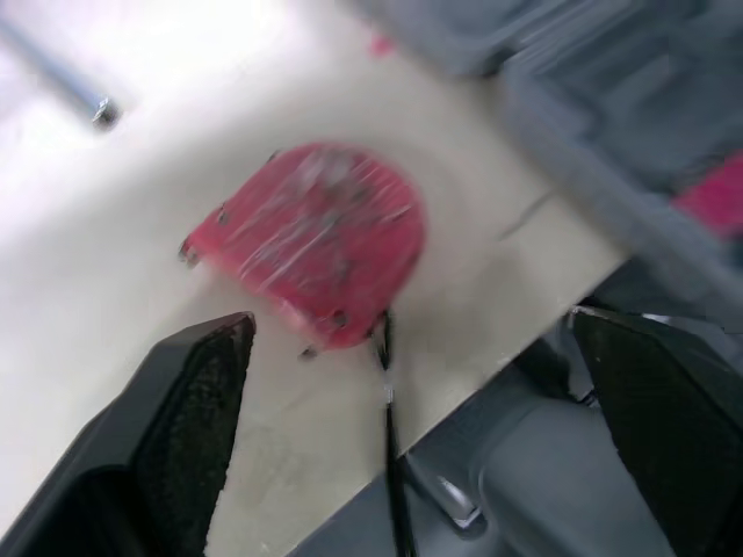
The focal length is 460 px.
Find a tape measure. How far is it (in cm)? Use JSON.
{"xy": [308, 244], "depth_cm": 12.8}
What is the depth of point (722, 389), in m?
0.063
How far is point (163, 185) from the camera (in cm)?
16.1
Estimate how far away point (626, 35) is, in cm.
17.0
